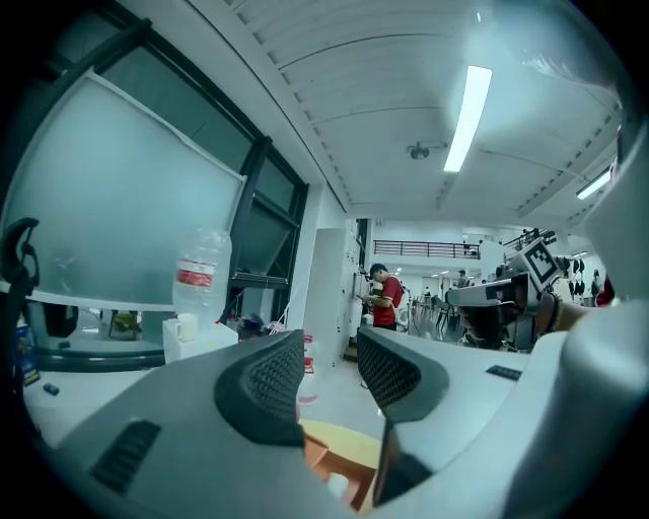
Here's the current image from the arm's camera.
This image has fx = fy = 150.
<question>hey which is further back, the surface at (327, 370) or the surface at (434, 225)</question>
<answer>the surface at (434, 225)</answer>
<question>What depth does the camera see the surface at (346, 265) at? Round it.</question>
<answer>1.9 m</answer>
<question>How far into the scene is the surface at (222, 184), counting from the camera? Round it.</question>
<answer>1.1 m</answer>
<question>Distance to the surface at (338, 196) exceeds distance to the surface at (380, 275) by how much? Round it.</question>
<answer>0.9 m</answer>
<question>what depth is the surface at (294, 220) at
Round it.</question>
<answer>2.0 m</answer>
